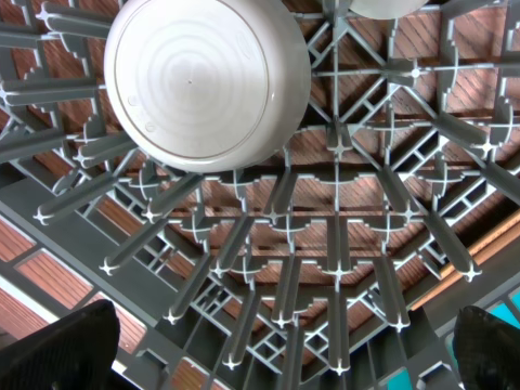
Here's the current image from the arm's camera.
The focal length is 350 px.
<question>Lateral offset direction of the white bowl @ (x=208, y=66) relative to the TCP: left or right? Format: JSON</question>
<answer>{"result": "left"}</answer>
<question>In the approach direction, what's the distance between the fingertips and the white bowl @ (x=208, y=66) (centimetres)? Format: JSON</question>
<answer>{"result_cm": 11.3}</answer>
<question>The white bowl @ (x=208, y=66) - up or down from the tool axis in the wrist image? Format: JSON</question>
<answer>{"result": "up"}</answer>
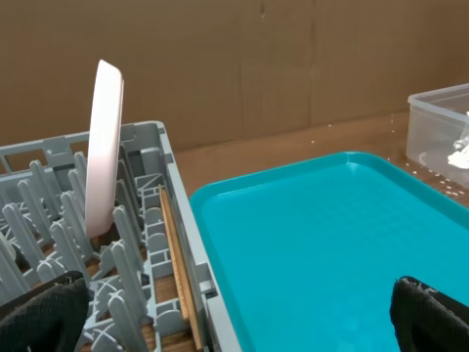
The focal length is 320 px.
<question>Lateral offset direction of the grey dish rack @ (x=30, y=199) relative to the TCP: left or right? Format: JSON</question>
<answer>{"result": "left"}</answer>
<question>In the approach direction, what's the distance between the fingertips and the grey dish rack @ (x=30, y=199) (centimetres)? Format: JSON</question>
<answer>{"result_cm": 23.7}</answer>
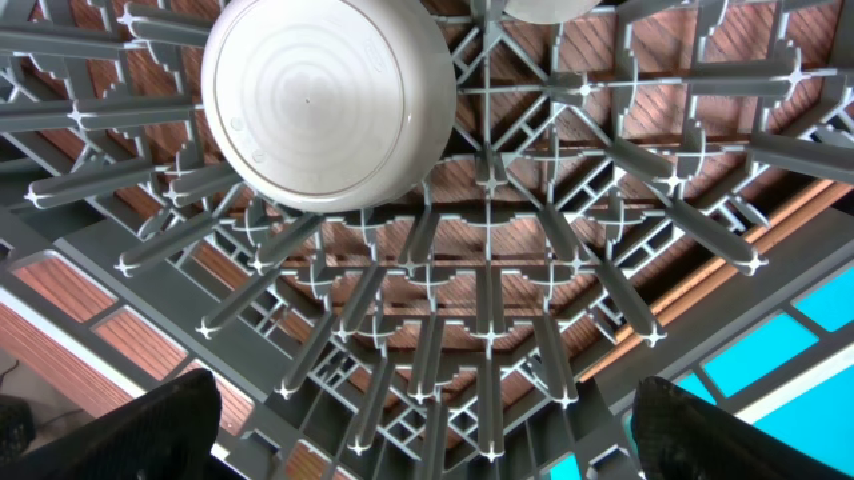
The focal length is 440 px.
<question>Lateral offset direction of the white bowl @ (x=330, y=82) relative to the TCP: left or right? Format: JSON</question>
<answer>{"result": "left"}</answer>
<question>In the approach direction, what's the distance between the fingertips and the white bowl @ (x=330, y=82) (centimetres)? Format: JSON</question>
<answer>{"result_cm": 11.3}</answer>
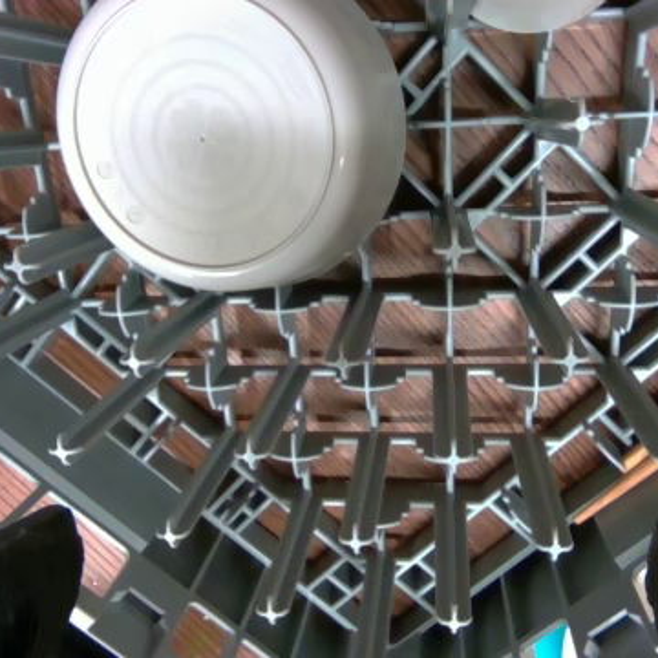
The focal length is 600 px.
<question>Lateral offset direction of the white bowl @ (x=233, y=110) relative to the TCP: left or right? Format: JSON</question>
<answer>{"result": "left"}</answer>
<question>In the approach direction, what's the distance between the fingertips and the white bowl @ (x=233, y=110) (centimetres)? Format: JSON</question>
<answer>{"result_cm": 11.3}</answer>
